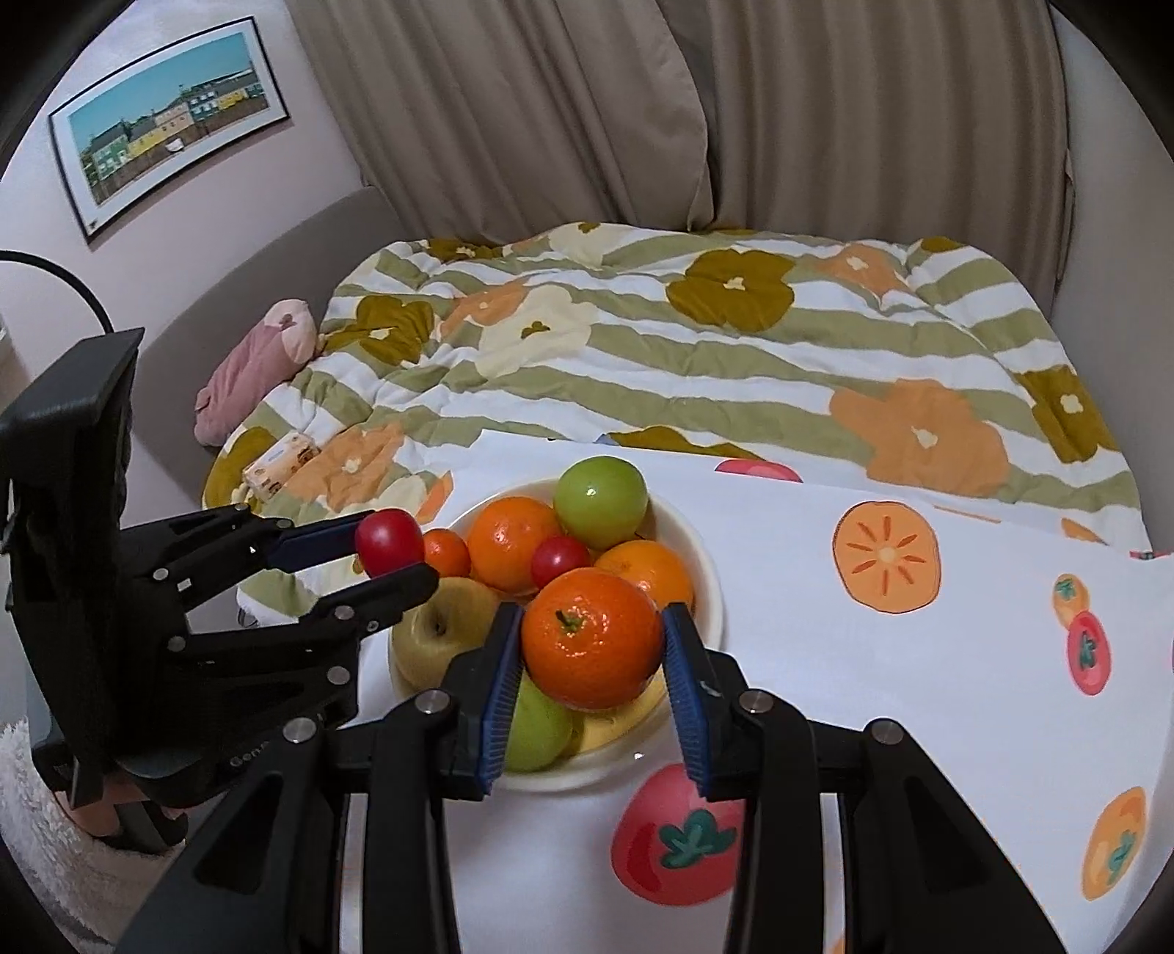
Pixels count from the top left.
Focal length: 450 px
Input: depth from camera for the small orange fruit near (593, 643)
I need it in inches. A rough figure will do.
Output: 4
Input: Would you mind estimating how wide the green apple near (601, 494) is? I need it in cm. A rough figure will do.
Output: 5
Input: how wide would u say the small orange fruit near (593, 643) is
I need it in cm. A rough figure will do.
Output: 4
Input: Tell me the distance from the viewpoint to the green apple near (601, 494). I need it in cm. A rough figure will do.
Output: 24
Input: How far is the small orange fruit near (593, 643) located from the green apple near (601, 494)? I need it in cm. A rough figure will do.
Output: 14
